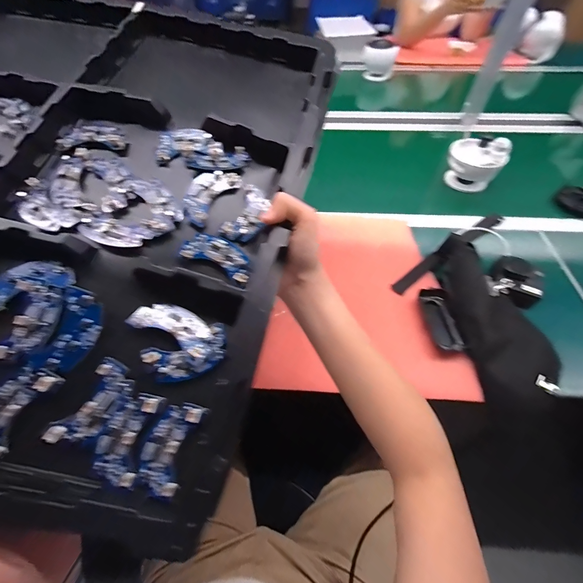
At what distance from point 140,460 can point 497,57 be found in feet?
3.745

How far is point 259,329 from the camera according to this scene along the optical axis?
0.252 m

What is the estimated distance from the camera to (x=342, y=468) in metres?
0.622

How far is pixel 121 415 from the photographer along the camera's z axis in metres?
0.213

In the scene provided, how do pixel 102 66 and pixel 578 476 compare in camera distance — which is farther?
pixel 578 476

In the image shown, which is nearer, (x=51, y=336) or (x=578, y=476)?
(x=51, y=336)

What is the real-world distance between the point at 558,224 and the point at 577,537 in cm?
96.3

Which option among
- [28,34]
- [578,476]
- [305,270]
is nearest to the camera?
[305,270]

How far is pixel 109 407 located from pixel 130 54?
401 mm

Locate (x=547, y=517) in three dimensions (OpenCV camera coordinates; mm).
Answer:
(847, 746, 948)

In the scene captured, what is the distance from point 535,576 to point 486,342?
112.8cm

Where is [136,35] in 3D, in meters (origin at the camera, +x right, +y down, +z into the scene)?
(-0.189, -0.313, 0.350)

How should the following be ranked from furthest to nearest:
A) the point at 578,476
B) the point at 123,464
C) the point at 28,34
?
the point at 578,476
the point at 28,34
the point at 123,464

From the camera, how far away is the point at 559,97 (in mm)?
1199

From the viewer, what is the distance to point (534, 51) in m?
1.181

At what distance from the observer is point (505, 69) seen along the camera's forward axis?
126.3 centimetres

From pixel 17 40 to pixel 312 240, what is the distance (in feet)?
1.712

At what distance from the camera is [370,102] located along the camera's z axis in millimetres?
1246

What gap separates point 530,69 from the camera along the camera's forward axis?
3.934 feet

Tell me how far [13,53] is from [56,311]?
0.443 meters

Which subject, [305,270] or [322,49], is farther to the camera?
[322,49]

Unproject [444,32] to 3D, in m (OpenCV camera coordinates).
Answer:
(0.722, -1.220, 1.349)

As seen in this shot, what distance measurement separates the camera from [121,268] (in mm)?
239
